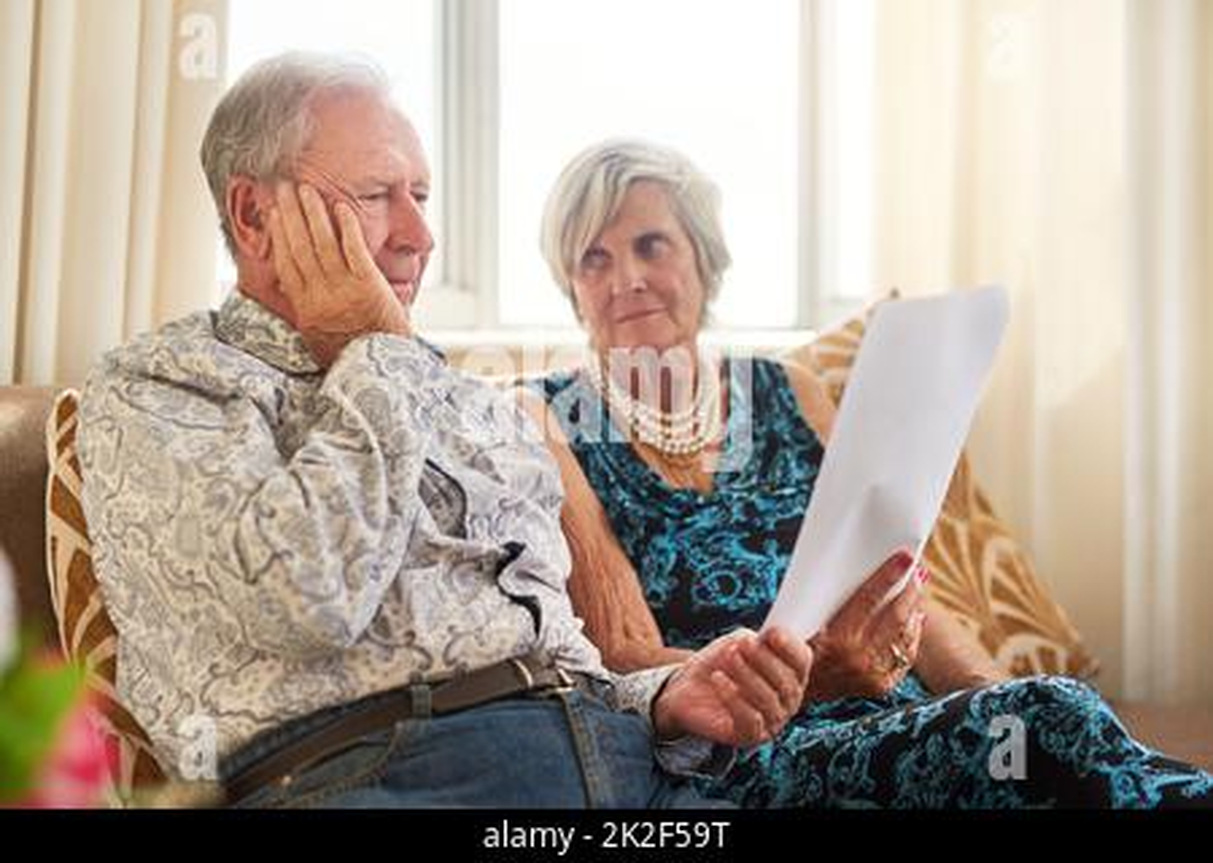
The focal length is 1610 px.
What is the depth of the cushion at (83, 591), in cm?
135.0
